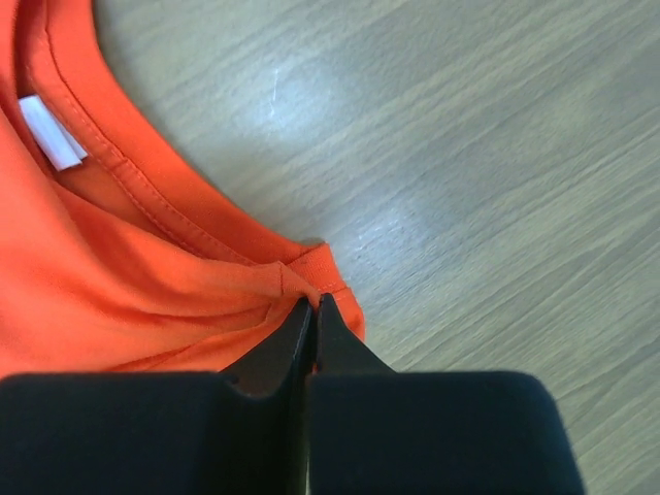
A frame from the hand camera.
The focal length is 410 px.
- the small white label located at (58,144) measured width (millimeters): 11
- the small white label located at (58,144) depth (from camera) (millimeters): 153
